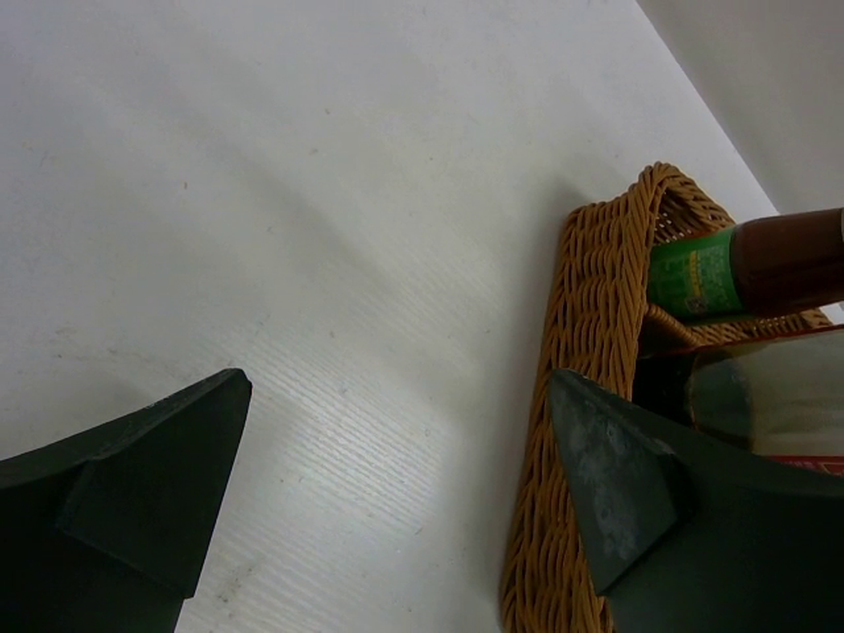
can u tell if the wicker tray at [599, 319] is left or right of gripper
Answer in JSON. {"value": "right"}
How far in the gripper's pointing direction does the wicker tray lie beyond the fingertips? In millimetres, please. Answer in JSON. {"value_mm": 96}
